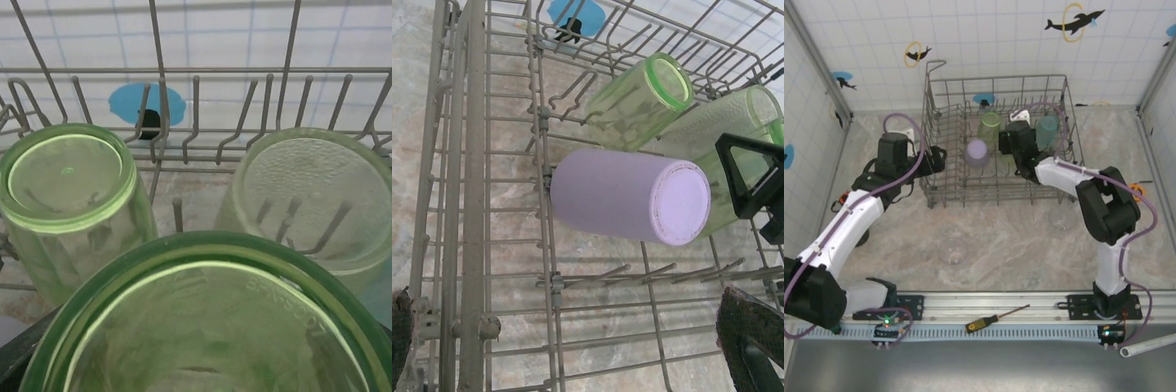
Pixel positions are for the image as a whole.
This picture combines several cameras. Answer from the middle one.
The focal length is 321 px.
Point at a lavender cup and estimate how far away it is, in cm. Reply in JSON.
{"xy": [629, 196], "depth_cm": 22.5}
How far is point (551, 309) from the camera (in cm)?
28.4
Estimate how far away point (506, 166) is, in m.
0.355
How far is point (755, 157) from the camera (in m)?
0.288
